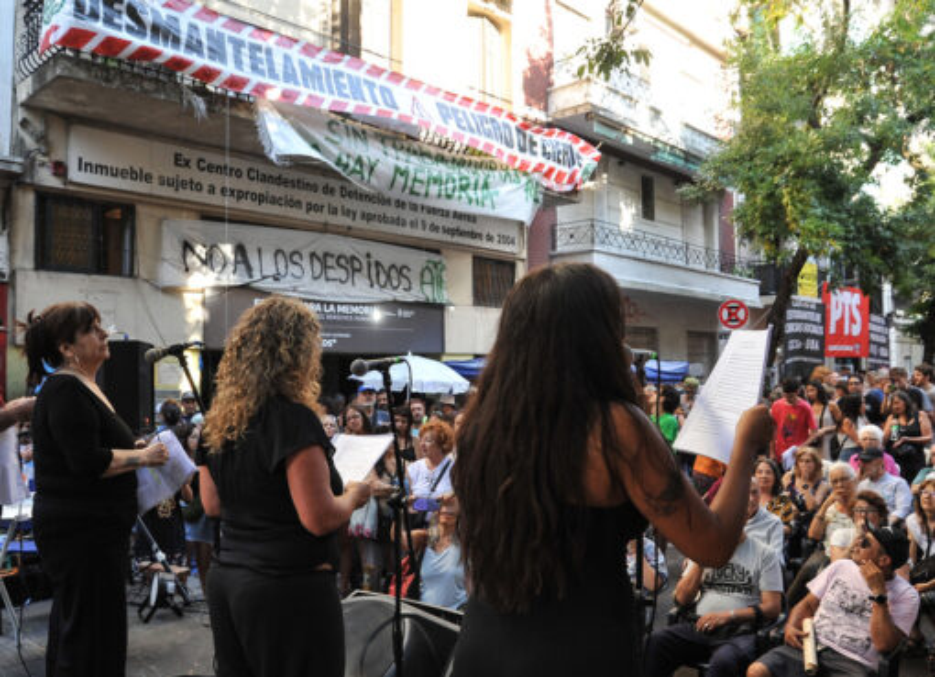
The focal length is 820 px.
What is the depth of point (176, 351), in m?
3.441
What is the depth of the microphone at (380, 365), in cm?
347.7
